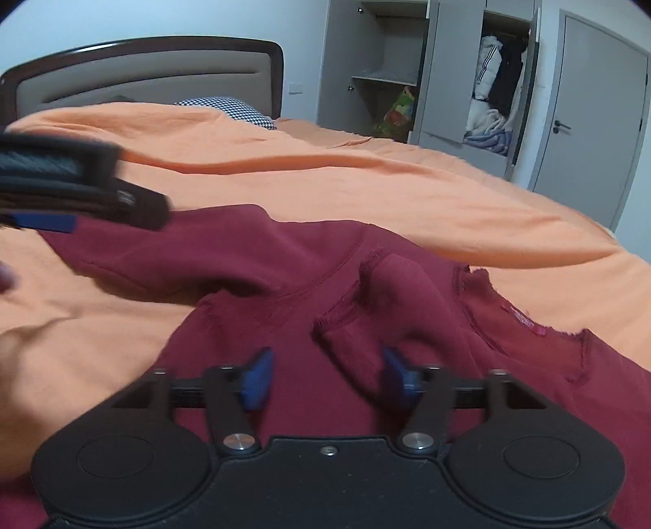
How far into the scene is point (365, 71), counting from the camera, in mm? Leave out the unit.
2683
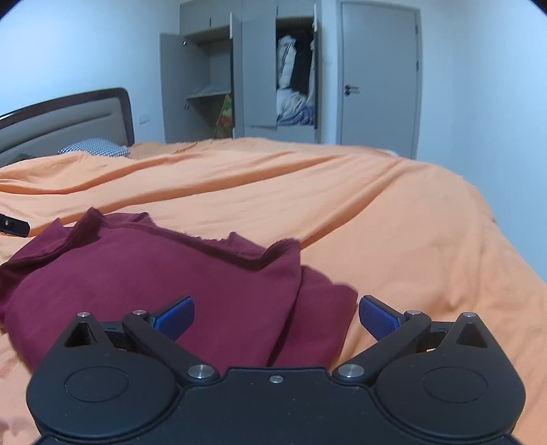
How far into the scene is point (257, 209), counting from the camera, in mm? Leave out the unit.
442
